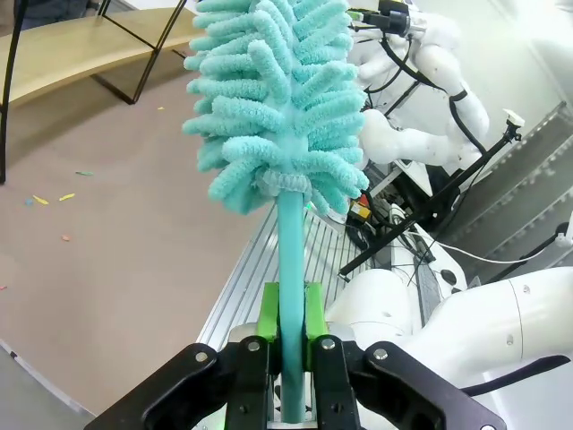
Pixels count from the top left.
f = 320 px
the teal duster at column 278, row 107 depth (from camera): 11.1 cm
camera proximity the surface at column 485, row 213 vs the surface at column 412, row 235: the surface at column 412, row 235
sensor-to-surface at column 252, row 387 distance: 8.6 cm
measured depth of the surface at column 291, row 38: 10.9 cm
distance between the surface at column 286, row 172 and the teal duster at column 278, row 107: 2.3 cm
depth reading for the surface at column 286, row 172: 11.6 cm
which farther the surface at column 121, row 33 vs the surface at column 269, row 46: the surface at column 121, row 33
